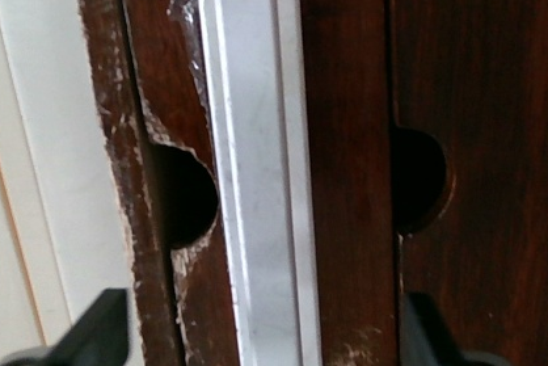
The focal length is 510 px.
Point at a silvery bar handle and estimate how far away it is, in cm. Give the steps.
Pixel: (256, 184)
Endpoints: (212, 129), (306, 123)
Apparent size = √((306 − 212)² + (129 − 123)²) = 94 px
Physical size ≈ 2.8 cm
Depth = focal length × physical size ÷ apparent size = 510 × 2.8 ÷ 94 = 15.2 cm
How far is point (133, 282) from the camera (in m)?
0.18
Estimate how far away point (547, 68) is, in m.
0.17
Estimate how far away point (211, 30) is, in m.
0.14
